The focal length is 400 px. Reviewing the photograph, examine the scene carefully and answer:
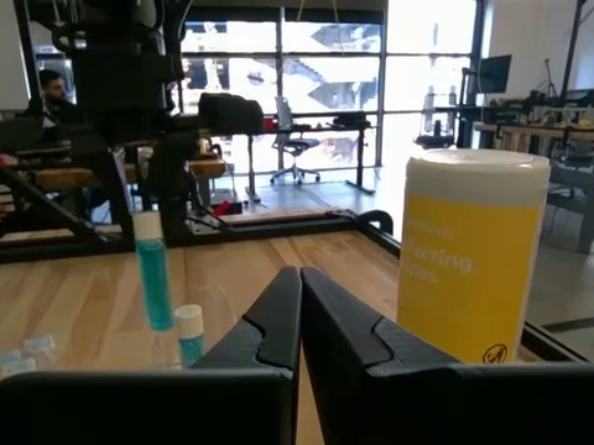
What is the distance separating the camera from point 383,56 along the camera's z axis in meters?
4.616

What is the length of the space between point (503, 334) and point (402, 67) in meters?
4.842

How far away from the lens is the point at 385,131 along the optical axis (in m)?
4.849

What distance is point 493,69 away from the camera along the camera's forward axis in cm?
368.8

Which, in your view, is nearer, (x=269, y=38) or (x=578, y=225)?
(x=578, y=225)

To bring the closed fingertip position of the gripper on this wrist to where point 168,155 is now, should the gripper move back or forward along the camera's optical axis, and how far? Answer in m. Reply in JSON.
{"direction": "forward", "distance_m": 0.182}

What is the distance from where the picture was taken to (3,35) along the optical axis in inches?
121.58

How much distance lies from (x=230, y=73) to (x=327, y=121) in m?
1.191

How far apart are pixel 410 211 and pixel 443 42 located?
5.051 meters

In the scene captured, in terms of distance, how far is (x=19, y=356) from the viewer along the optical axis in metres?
0.409

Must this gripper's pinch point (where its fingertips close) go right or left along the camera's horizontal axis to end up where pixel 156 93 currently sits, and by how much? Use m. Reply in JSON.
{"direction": "left", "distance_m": 0.100}

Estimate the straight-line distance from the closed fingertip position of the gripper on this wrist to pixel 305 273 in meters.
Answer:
0.010

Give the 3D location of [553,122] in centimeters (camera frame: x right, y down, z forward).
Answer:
(197.8, -77.1, 324.6)

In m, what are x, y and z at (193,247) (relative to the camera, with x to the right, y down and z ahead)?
(-0.191, 0.046, 0.733)

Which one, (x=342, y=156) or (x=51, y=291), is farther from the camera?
(x=342, y=156)

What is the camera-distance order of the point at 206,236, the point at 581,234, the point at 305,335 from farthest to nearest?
1. the point at 581,234
2. the point at 206,236
3. the point at 305,335

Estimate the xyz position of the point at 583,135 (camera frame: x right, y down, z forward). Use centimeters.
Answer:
(190.9, -58.4, 282.1)

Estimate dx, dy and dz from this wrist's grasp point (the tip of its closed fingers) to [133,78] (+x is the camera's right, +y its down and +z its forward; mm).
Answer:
(-113, -115, 155)

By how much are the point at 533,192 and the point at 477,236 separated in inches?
1.98

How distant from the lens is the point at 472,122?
3913mm

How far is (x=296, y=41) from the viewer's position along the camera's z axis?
4.403 m

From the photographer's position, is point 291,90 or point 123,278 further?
point 291,90

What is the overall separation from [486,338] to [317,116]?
4387mm

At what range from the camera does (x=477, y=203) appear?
0.300m

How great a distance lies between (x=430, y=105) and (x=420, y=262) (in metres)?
4.871

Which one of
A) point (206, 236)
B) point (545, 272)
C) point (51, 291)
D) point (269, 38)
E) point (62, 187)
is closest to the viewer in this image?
point (51, 291)

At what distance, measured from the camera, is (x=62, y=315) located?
0.501 metres
